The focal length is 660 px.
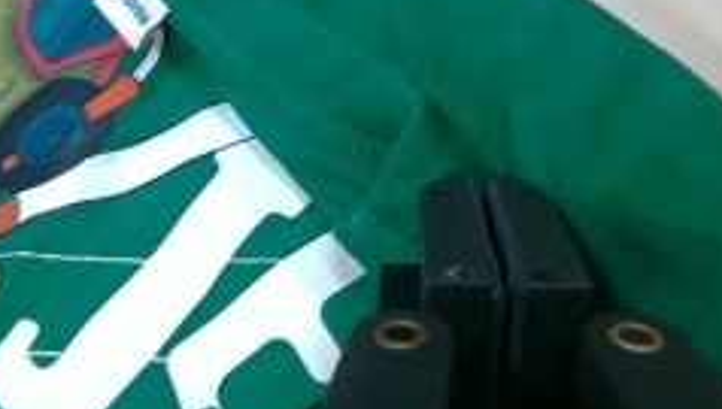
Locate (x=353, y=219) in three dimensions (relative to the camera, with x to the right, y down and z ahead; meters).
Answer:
(-0.001, 0.002, 0.098)

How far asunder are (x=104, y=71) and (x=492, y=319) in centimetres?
10.5

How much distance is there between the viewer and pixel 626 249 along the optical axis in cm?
8.9

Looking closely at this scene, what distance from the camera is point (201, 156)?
118 mm

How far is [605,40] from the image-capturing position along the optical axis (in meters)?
0.10

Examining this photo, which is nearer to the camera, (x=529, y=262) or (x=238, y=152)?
(x=529, y=262)

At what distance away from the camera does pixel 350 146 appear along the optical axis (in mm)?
102

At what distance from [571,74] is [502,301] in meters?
0.04

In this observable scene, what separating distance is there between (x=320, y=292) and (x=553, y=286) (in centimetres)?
3.6

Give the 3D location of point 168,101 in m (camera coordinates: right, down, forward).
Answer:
(-0.037, -0.020, 0.131)

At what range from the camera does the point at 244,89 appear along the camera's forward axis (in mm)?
117

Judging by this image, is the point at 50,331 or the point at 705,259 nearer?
the point at 705,259

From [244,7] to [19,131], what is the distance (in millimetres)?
54

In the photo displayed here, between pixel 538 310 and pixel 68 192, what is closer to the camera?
pixel 538 310

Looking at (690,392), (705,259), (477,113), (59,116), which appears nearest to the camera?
(690,392)

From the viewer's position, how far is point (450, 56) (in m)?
0.11

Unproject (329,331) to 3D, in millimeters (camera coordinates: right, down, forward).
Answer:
(-4, 18, 93)

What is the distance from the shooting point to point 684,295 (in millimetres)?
86

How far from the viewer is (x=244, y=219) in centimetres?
10.6

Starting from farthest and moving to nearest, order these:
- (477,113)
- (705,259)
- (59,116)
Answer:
1. (59,116)
2. (477,113)
3. (705,259)

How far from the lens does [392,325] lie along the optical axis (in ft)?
0.23

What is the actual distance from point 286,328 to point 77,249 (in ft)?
0.14

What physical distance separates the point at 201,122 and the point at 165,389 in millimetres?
50
